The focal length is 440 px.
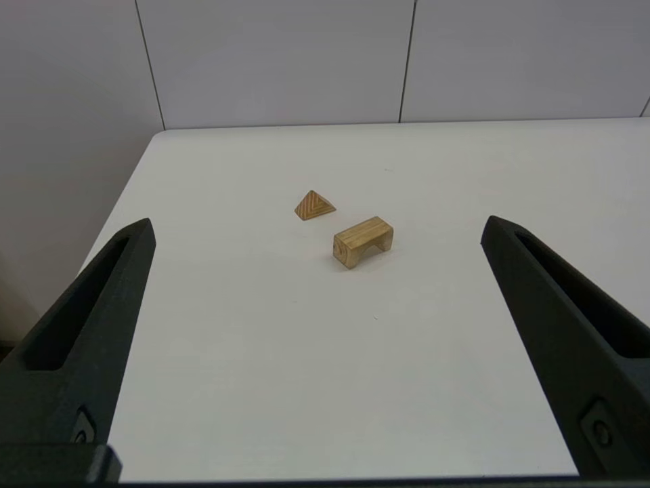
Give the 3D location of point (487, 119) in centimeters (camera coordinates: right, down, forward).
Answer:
(27.0, -20.8, 75.5)

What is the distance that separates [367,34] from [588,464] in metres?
0.669

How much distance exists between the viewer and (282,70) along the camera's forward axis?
678 millimetres

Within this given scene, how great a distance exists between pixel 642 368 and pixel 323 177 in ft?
1.792

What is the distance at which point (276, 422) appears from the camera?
0.332 m

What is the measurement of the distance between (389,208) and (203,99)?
14.35 inches

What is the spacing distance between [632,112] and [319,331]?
69.5 cm

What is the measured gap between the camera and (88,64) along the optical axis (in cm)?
65.4

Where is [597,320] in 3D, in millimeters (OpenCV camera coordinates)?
(53, 15, 89)

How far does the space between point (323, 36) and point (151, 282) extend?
1.449 ft

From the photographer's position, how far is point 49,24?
2.016ft

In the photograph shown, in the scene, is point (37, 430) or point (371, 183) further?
point (371, 183)

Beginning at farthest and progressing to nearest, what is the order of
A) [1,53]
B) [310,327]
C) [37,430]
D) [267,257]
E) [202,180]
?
[1,53] > [202,180] > [267,257] > [310,327] > [37,430]

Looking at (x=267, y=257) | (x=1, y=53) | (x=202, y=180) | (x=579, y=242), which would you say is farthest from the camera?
(x=1, y=53)

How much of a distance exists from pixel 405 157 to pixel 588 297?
582mm

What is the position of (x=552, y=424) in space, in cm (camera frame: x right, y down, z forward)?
(17.2, 13.7, 34.1)

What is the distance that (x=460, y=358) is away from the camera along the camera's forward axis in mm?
386

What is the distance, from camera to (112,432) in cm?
31.9

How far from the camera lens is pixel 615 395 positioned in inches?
3.00

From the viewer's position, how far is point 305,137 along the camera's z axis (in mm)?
701

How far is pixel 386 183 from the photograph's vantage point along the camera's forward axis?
1.971ft

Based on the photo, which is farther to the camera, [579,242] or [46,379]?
[579,242]

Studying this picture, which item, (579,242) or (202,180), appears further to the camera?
(202,180)
